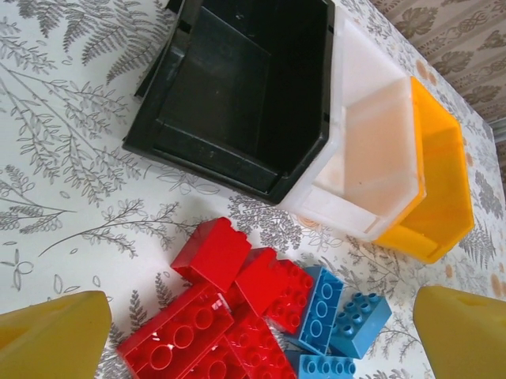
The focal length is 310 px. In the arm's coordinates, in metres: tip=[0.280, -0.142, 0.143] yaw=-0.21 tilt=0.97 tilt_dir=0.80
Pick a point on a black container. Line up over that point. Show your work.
Black container: at (234, 112)
Going straight down, the gripper lands at: (134, 298)
Error right in the image ≈ 0.067 m
Error up in the image ≈ 0.153 m
Image right, in the arm's axes = (cos(yaw), sin(yaw)) = (cos(-0.21), sin(-0.21)) = (0.978, -0.208)
Image up, in the arm's axes = (-sin(yaw), cos(yaw)) = (0.208, 0.978)
Move = error right × image right + error up × image up = 0.067 × (0.978, -0.208) + 0.153 × (0.208, 0.978) = (0.097, 0.136) m
Goal = tip + move = (0.280, -0.142) + (0.097, 0.136) = (0.377, -0.006) m
Distance to move = √(0.097² + 0.136²) = 0.167 m
Lined up already (within 0.02 m)? 0.167 ≥ 0.02, so no
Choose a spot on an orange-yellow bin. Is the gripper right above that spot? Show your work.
Orange-yellow bin: at (441, 220)
Going straight down, the gripper lands at: (134, 298)
Error right in the image ≈ 0.330 m
Error up in the image ≈ 0.079 m
Image right, in the arm's axes = (cos(yaw), sin(yaw)) = (cos(-0.21), sin(-0.21)) = (0.978, -0.208)
Image up, in the arm's axes = (-sin(yaw), cos(yaw)) = (0.208, 0.978)
Move = error right × image right + error up × image up = 0.330 × (0.978, -0.208) + 0.079 × (0.208, 0.978) = (0.339, 0.009) m
Goal = tip + move = (0.280, -0.142) + (0.339, 0.009) = (0.619, -0.133) m
Distance to move = √(0.339² + 0.009²) = 0.339 m
Lined up (within 0.02 m)? 0.339 ≥ 0.02, so no
